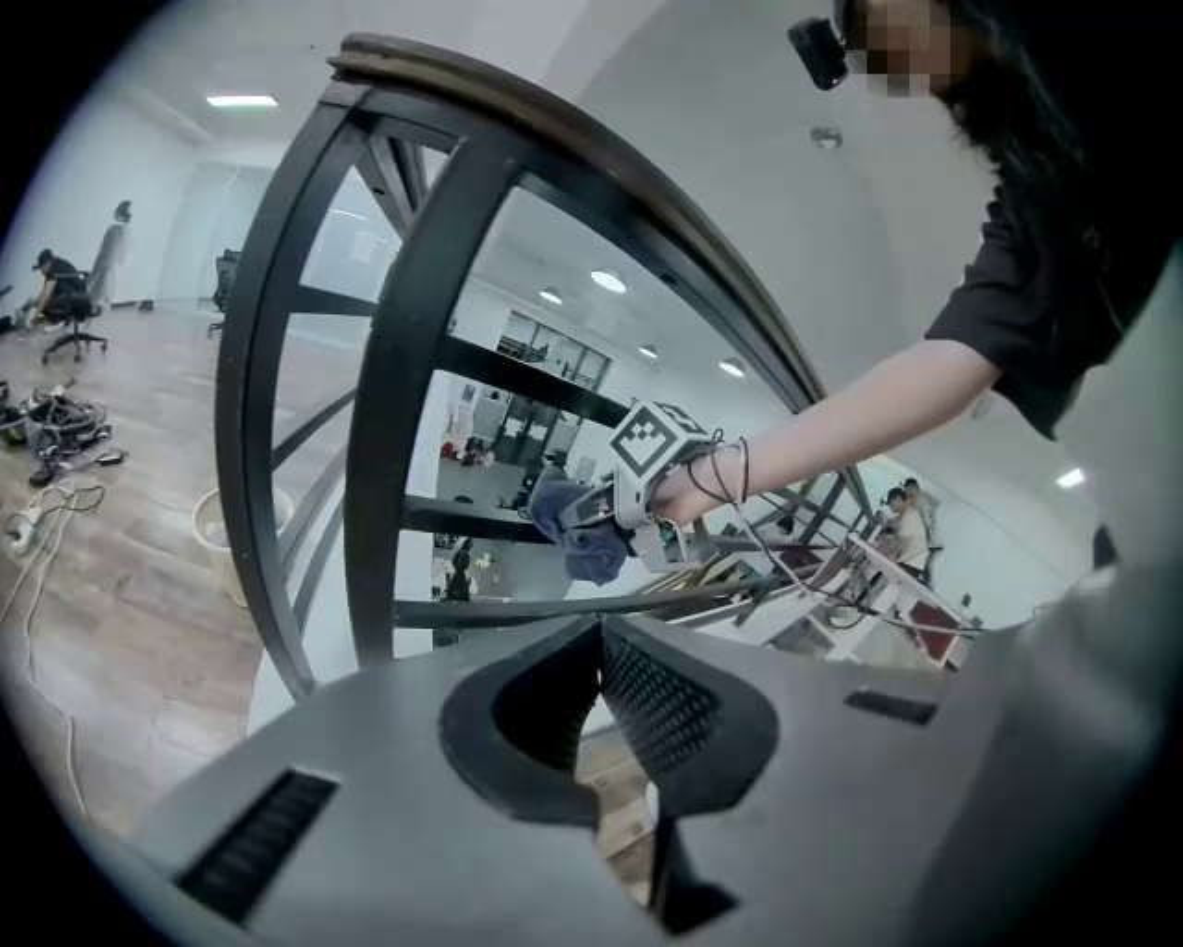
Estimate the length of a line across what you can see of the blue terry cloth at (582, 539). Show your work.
Actual span ≈ 15.9 cm
Edges: (539, 478), (611, 579)
Span in the image = √((611 − 539)² + (579 − 478)²) = 124 px
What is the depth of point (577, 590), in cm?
313.2
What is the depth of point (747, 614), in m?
1.28
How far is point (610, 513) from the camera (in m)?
0.30
